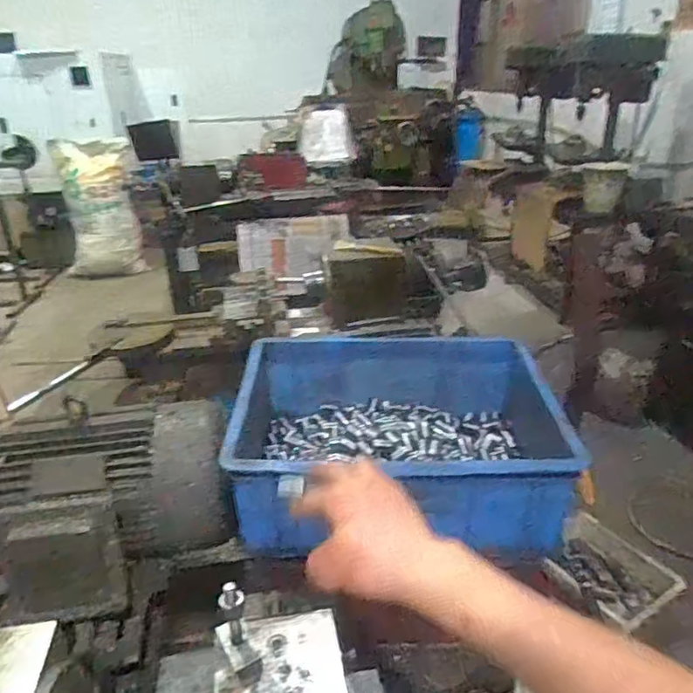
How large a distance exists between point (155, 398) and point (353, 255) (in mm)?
578

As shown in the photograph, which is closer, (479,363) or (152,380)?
(479,363)

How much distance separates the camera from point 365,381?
3.000 ft

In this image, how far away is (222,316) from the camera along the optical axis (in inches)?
53.20

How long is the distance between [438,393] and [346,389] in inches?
5.76

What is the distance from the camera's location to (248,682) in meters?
0.513

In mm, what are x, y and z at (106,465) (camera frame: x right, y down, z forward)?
(-292, 145, 704)

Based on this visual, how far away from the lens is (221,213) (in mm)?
2858

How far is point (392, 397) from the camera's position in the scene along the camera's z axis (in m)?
0.924

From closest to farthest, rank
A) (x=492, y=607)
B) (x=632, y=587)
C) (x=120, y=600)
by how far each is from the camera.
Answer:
1. (x=492, y=607)
2. (x=120, y=600)
3. (x=632, y=587)

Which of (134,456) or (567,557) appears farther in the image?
(567,557)

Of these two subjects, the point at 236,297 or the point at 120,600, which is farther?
the point at 236,297

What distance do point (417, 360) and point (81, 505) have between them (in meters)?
0.507

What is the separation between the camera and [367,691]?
55.9 cm

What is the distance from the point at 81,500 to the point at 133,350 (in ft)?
2.508

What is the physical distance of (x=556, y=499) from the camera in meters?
0.675

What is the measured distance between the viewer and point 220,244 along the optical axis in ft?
9.444

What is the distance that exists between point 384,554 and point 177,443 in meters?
0.392

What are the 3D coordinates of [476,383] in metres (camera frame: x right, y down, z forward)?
(0.203, 0.058, 0.903)

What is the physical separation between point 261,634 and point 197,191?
2.525 m

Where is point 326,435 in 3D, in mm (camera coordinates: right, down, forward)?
(-27, 125, 805)

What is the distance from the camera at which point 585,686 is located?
32.6 centimetres

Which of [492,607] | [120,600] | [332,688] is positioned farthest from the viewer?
[120,600]
